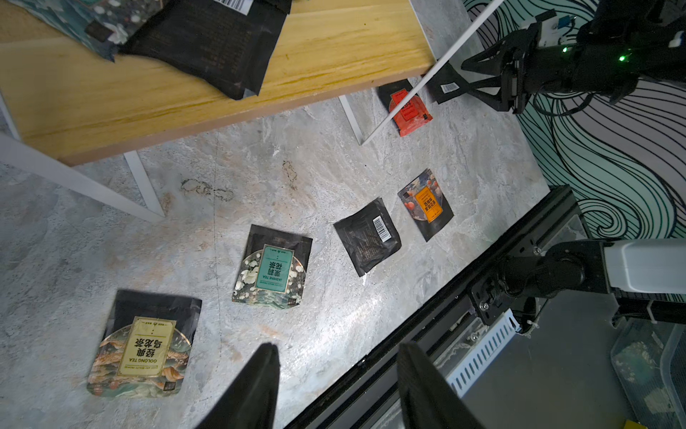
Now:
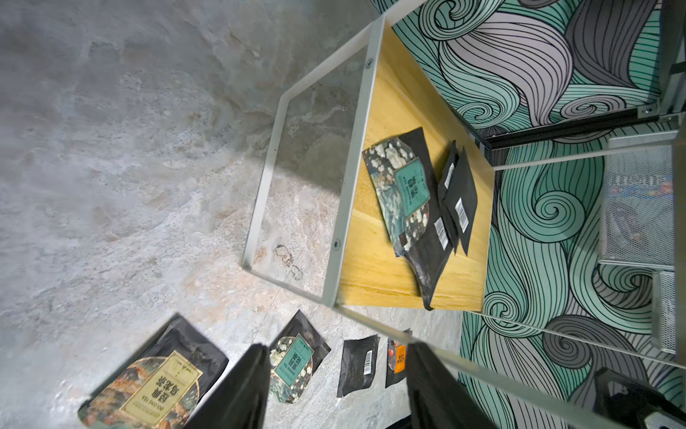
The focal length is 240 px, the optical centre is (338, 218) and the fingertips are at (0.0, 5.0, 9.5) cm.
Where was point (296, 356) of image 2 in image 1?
[273, 264]
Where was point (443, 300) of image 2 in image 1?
[315, 83]
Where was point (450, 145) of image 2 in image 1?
out of view
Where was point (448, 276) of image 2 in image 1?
[302, 49]
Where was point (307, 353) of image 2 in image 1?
[286, 255]
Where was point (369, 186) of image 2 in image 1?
out of view
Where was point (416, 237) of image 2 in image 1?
[143, 20]
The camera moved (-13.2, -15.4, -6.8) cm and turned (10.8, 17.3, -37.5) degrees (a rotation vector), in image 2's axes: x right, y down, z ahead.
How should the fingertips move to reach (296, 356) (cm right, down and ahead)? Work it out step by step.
In image 1: (273, 264)
Lens distortion: small
Without the rotation = (273, 264) rotated by (-10.8, -17.3, 37.5) degrees = (151, 235)
Shift in x = 151 - 296 = -145 px
Pixels from centre = 151 - 338 = -187 px
Depth = (focal length · move right - pixels from centre · move ahead) / shift = (240 · (-13.2) - (-187) · (-6.8)) / (-145) = (-3168 - 1271.6) / (-145) = -4439.6 / (-145) = 30.6 cm
Right of the camera ≈ -5.4 cm
Down from the camera ≈ 16.4 cm
Offset = (right, down, depth) - fingertips = (-5.4, 16.4, 30.6) - (0.0, 5.0, 9.5) = (-5.4, 11.4, 21.1) cm
Would the fingertips close on that exact spot? no
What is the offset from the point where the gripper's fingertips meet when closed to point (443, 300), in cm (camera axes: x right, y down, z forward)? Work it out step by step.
In image 1: (315, 83)
Lens distortion: small
Without the rotation = (315, 83) rotated by (-10.8, -17.3, 37.5) degrees = (319, 124)
Shift in y = 124 - 300 = -176 px
Pixels from centre = 124 - 218 = -94 px
Depth = (focal length · move down - pixels from centre · move ahead) / shift = (240 · (-15.4) - (-94) · (-6.8)) / (-176) = (-3696 - 639.2) / (-176) = -4335.2 / (-176) = 24.6 cm
Right of the camera ≈ 10.8 cm
Down from the camera ≈ 7.9 cm
Offset = (right, down, depth) - fingertips = (10.8, 7.9, 24.6) - (0.0, 5.0, 9.5) = (10.8, 2.9, 15.1) cm
Would the fingertips close on that exact spot? no
